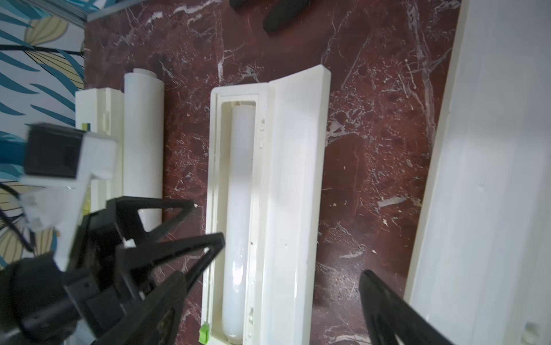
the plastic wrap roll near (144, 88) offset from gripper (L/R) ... left 23.7 cm
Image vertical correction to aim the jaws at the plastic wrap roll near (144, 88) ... up
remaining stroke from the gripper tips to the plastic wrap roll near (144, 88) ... 31.8 cm
